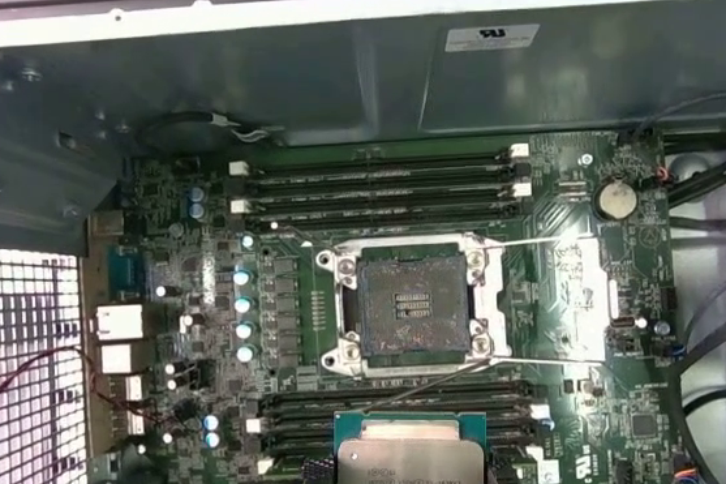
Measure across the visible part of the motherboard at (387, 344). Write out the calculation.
Actual size ≈ 28.3 cm
Opposite edges: (157, 353), (674, 333)
Size in the image = √((674 − 157)² + (353 − 333)²) = 517 px
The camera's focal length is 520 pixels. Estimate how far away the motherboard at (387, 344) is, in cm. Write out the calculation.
Depth = focal length × actual size / size in the image = 520 × 28.3 / 517 = 28.5 cm
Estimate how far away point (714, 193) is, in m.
0.298
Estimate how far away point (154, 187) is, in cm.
28.8
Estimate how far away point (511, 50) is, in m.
0.184
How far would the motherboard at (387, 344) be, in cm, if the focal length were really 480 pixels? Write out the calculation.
Depth = focal length × actual size / size in the image = 480 × 28.3 / 517 = 26.3 cm
